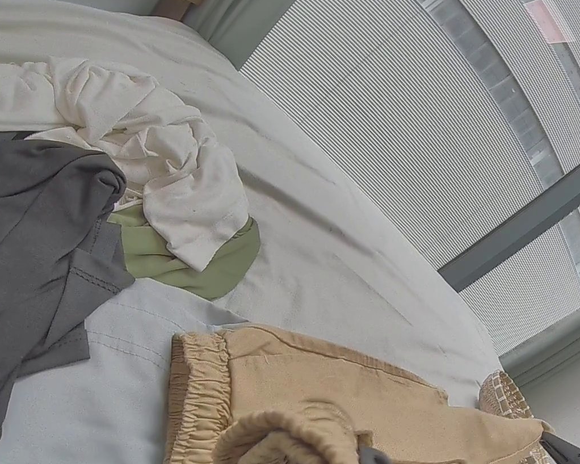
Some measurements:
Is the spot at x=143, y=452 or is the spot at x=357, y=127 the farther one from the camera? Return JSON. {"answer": "spot at x=357, y=127"}
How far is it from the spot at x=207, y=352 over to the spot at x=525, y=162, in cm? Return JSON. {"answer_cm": 148.8}
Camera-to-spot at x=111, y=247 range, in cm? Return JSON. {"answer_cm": 19.3}
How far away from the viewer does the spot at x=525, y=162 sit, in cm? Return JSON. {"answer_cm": 107.8}
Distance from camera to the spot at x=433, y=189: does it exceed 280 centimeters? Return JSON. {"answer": false}
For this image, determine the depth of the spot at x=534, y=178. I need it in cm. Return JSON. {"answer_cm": 110.1}
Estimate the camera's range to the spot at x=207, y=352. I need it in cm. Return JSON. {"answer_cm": 16.2}
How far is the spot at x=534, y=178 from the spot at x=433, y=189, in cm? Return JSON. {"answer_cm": 51.7}
